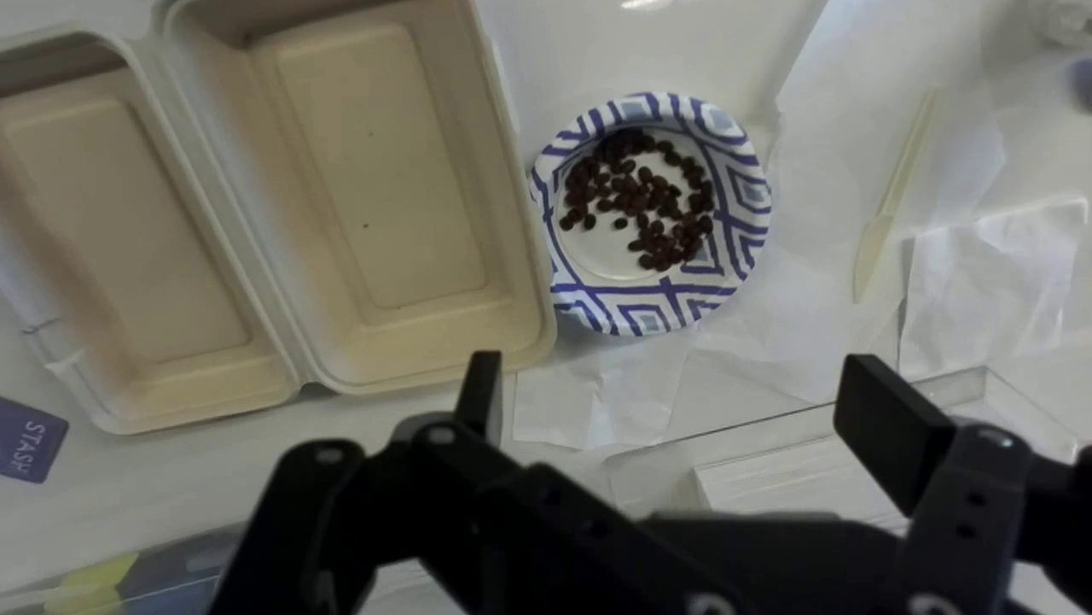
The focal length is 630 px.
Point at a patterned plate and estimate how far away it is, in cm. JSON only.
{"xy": [627, 300], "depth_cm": 40.9}
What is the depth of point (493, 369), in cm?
14.4
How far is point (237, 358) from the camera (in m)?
0.415
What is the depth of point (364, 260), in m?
0.398
